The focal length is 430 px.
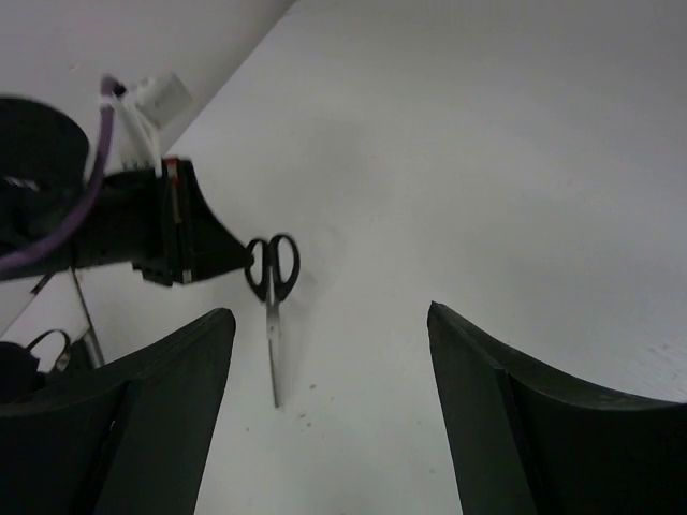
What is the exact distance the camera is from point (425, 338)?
14.00 inches

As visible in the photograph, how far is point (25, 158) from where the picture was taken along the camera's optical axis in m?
0.209

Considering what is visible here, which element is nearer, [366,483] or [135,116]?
[135,116]

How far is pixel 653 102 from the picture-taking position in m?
0.342

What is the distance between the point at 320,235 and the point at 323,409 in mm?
182

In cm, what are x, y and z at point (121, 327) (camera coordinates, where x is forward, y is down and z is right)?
(58.1, 9.3, -30.8)

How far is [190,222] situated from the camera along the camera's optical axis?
334 mm

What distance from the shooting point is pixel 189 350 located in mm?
107

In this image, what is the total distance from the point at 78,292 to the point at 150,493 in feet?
2.324

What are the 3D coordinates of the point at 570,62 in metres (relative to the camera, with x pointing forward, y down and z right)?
(0.397, -0.187, 0.213)

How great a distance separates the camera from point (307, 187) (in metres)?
0.508

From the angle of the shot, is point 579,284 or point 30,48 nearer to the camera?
point 579,284

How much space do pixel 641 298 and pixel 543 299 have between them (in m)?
0.062

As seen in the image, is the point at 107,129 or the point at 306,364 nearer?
the point at 107,129

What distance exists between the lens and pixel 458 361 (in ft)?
0.359

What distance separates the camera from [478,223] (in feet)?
1.232

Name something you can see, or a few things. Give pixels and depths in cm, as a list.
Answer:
- scissors (272, 311): 39.4 cm

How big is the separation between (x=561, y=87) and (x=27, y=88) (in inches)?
27.25
